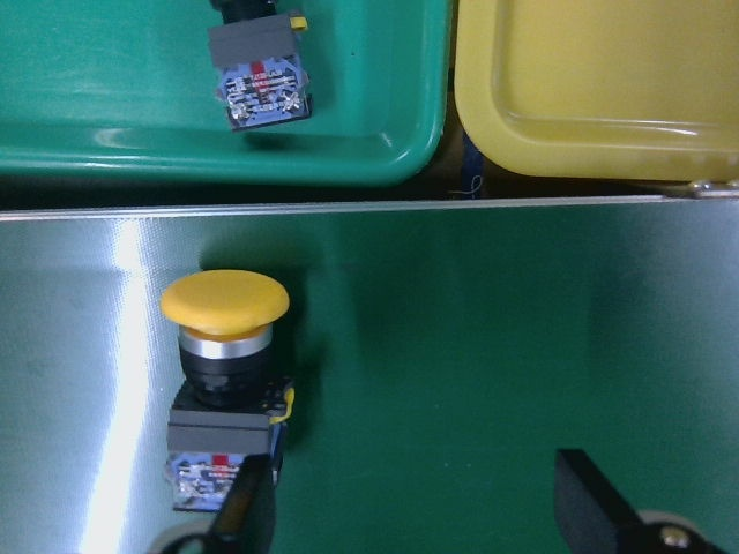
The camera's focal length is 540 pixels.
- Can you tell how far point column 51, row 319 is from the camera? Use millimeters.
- 189 millimeters
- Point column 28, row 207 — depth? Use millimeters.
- 242 millimeters
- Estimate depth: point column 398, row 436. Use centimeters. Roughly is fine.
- 20 centimeters
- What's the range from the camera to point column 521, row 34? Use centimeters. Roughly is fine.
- 23 centimeters
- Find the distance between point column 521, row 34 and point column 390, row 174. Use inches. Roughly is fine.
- 3 inches
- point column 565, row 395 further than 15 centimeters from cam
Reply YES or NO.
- YES
